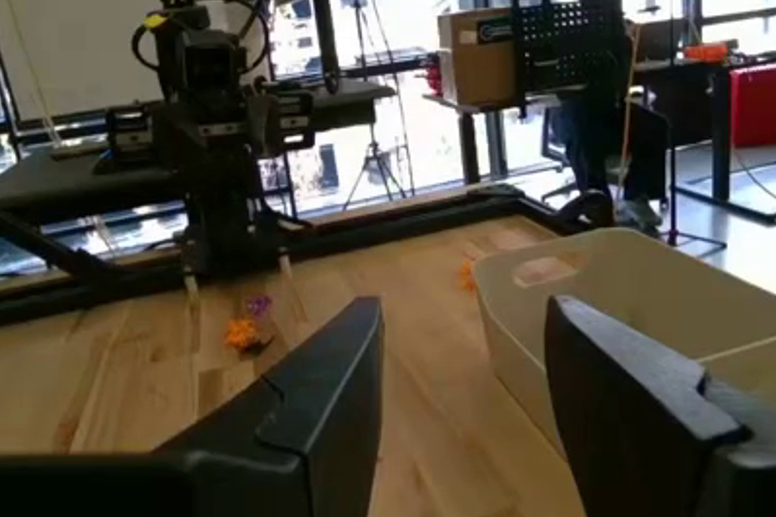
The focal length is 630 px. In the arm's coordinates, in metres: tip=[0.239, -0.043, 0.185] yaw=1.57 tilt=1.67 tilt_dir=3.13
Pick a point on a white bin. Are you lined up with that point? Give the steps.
White bin: pixel (683, 302)
Spot straight below the gripper: below the image
Error right in the image: about 0.162 m
Error up in the image: about 0.307 m
Image right, in the arm's axes = (cos(yaw), sin(yaw)) = (cos(1.57), sin(1.57)) = (0.001, 1.000)
Image up, in the arm's axes = (-sin(yaw), cos(yaw)) = (-1.000, 0.001)
Move = error right * image right + error up * image up = 0.162 * (0.001, 1.000) + 0.307 * (-1.000, 0.001) = (-0.307, 0.162) m
New position = tip + move = (0.239, -0.043) + (-0.307, 0.162) = (-0.068, 0.119) m
Distance to move = sqrt((-0.307)^2 + 0.162^2) = 0.347 m
Lined up (within 0.02 m)? 0.347 >= 0.02, so no
